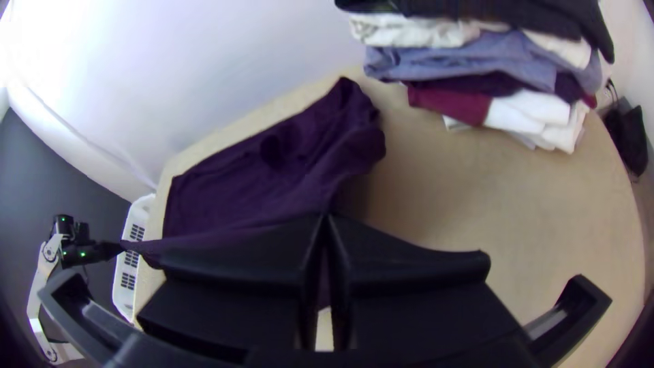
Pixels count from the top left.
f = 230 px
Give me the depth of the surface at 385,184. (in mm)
300 mm
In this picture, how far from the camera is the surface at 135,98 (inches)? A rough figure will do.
23 in
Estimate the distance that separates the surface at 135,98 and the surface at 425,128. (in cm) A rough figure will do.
87 cm
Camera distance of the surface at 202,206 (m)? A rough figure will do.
0.49 m
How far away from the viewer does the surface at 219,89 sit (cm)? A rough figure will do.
62 cm
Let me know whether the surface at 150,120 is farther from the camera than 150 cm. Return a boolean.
false
